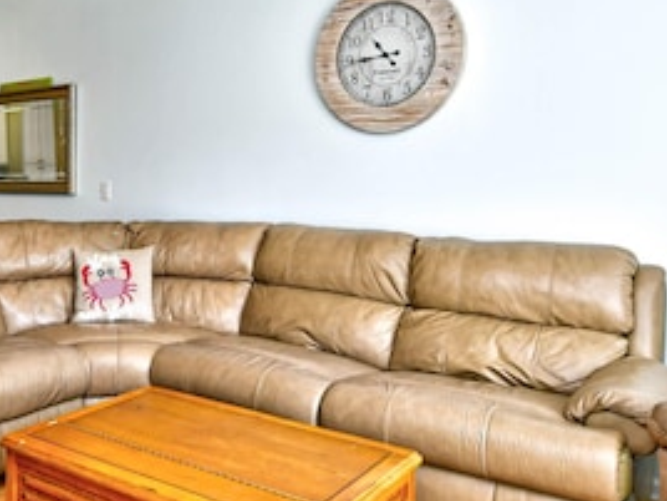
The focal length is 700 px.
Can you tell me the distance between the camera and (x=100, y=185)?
14.8 ft

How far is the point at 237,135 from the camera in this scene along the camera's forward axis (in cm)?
400

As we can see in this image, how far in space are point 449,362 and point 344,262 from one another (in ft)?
2.18

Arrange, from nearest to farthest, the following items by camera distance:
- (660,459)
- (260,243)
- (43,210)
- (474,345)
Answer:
1. (660,459)
2. (474,345)
3. (260,243)
4. (43,210)

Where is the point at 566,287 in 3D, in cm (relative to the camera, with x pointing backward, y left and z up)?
(-295, -83, -12)

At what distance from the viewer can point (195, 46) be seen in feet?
13.3

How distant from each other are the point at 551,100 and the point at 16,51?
3.66 metres

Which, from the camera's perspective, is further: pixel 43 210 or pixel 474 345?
pixel 43 210

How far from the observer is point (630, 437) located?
7.94ft

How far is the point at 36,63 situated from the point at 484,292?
348 cm

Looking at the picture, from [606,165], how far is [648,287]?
54 centimetres

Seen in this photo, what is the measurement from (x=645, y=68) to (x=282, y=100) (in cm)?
168

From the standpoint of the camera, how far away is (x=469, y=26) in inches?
132

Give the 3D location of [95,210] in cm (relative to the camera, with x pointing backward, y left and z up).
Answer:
(-456, 161, 26)

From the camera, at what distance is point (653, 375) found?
2628 millimetres

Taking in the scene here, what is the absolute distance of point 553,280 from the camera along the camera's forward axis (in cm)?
298

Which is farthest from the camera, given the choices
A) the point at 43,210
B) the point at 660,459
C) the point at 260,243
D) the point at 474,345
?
the point at 43,210

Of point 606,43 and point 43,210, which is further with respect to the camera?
point 43,210

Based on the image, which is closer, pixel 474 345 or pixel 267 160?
pixel 474 345

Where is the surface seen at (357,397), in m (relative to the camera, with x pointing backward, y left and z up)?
(-2.67, -0.06, -0.51)

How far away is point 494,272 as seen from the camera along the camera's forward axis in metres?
3.07

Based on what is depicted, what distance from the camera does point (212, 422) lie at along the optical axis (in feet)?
7.83

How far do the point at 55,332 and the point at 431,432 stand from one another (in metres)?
1.89
